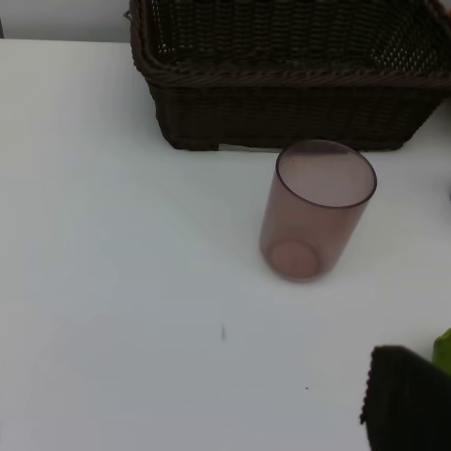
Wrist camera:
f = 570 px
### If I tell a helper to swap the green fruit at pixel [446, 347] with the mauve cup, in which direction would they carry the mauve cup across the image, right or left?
right

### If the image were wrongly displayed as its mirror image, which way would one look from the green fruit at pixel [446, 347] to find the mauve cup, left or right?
right

